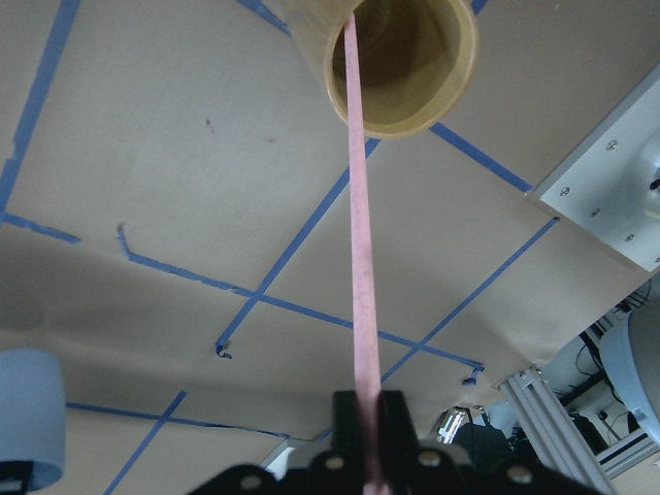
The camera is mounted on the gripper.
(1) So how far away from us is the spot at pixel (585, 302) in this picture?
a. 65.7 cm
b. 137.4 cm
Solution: a.
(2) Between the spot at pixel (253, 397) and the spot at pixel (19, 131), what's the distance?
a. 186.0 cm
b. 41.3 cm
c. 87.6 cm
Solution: b.
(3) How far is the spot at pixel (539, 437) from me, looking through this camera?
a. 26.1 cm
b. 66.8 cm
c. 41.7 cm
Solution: b.
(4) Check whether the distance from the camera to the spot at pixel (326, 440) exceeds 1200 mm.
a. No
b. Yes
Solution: a.
